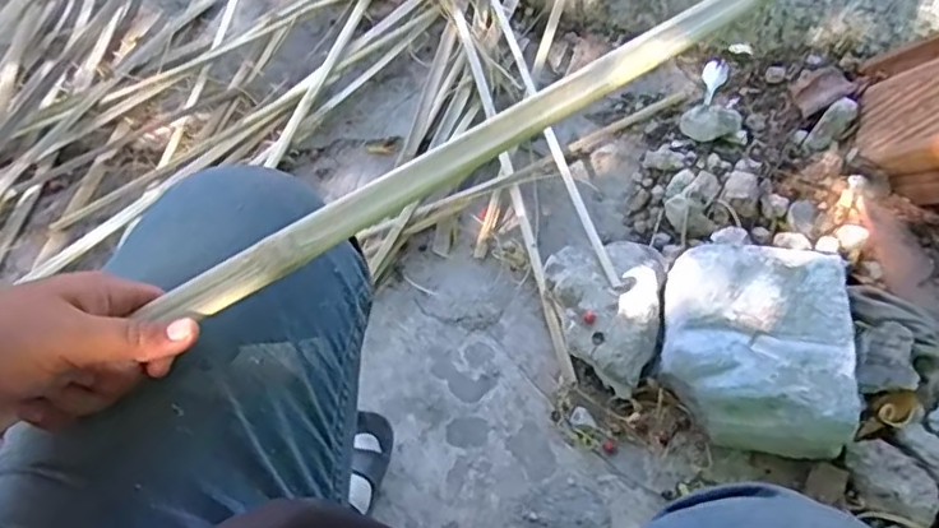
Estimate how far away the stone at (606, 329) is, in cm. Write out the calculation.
Edges: (619, 241), (619, 398)
Real size: about 19.2 cm
Size in the image = 398 - 241 = 157 px
Focal length: about 710 px
Depth = focal length * real size / size in the image = 710 * 19.2 / 157 = 86.8 cm
